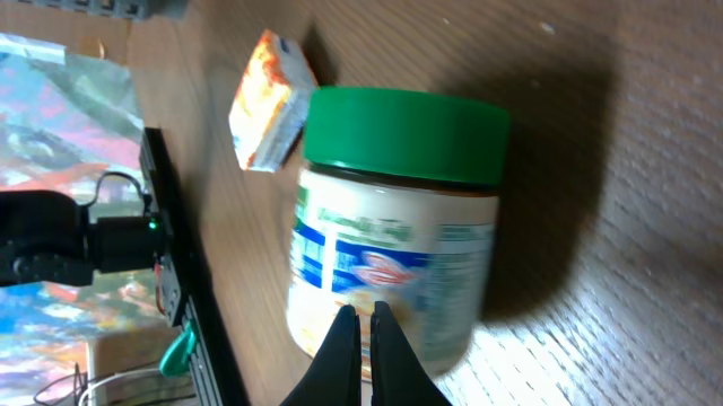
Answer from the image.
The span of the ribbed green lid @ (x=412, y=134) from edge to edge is 0.9 inches.
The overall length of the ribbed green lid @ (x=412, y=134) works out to 2.4 inches.
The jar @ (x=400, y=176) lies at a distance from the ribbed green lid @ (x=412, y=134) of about 0.5 inches.
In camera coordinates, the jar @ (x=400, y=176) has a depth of 3.9 inches.
